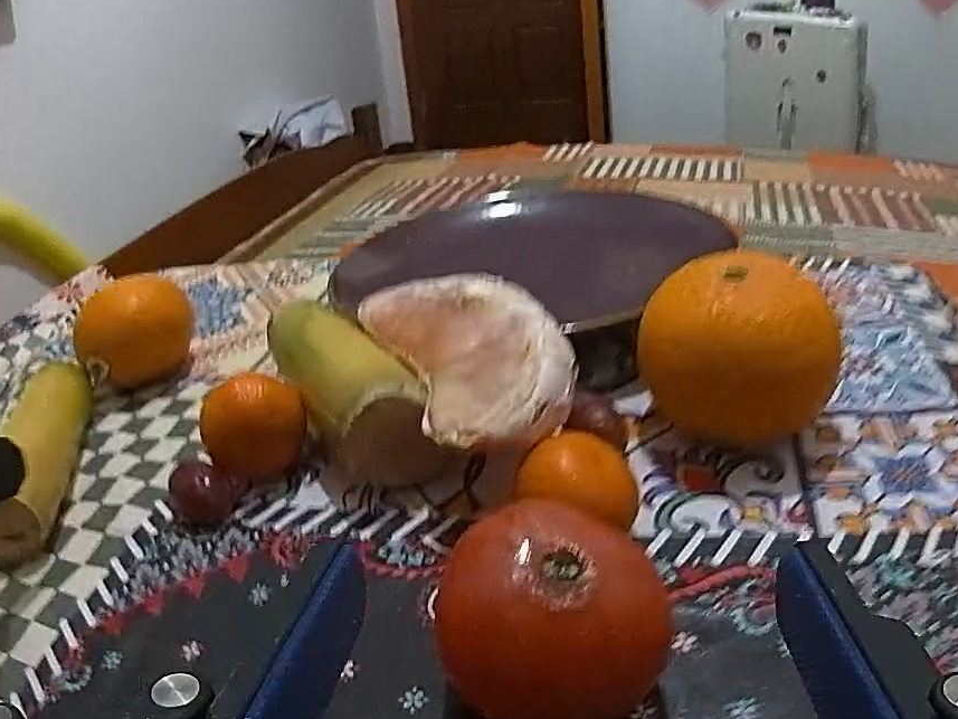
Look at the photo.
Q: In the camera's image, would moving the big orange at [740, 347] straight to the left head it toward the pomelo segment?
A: yes
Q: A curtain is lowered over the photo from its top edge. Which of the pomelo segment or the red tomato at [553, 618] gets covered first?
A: the pomelo segment
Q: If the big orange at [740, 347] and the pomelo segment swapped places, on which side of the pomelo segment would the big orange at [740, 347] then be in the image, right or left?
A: left
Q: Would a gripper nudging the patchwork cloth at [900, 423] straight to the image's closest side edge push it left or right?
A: right
